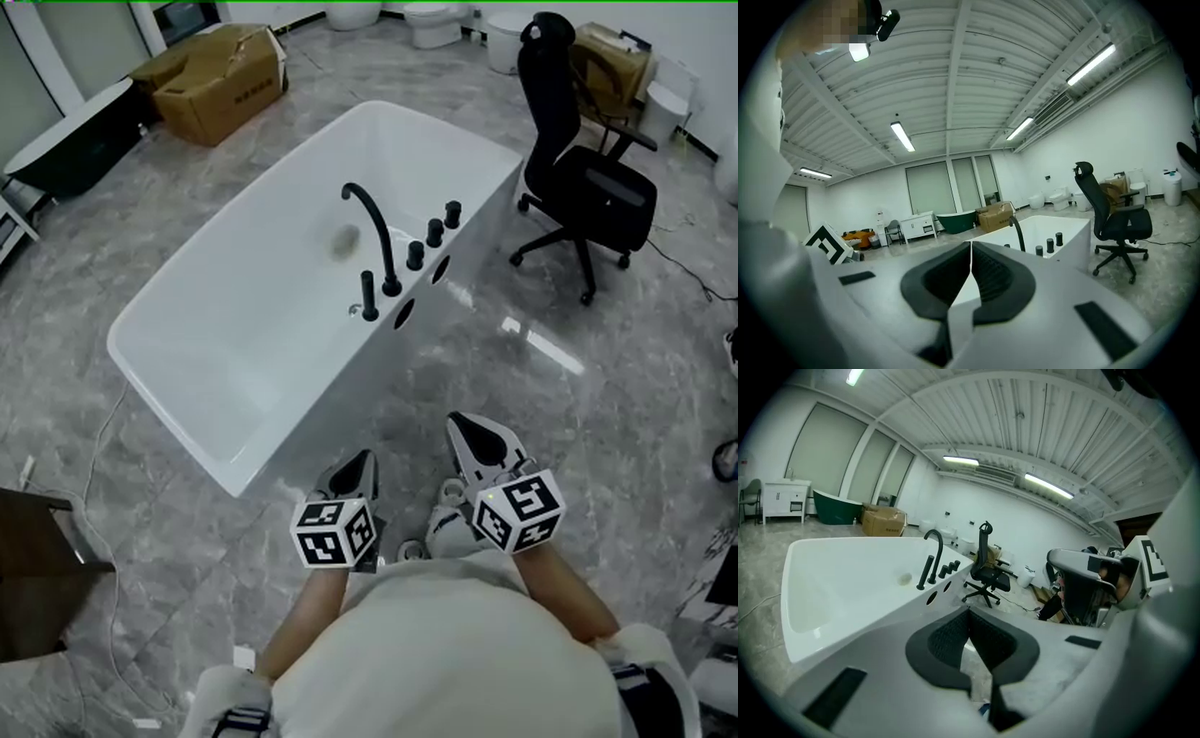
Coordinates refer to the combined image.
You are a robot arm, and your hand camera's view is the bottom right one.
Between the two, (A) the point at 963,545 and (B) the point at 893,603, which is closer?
(B) the point at 893,603

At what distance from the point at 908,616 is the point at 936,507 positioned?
4773 mm

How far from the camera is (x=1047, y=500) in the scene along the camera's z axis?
2.932 m

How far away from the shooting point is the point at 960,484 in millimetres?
3989

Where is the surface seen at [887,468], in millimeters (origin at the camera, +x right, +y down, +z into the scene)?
(-2424, -2580, 2316)

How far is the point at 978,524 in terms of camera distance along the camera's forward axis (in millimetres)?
3928

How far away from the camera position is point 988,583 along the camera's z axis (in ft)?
4.371

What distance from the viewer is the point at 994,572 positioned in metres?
1.645

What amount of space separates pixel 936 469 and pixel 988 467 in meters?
2.448

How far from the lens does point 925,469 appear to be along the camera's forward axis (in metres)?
3.478

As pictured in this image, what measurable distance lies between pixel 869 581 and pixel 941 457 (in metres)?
4.441

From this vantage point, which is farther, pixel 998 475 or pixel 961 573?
pixel 998 475

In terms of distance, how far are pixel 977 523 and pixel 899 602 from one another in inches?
150.76

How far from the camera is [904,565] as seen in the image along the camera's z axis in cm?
116.4

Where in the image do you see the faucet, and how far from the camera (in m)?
(939, 549), 0.573 m

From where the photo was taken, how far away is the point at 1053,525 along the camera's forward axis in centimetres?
307.6

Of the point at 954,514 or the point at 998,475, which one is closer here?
the point at 998,475

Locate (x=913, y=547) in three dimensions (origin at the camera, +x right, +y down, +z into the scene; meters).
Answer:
(-0.676, -0.077, 1.245)
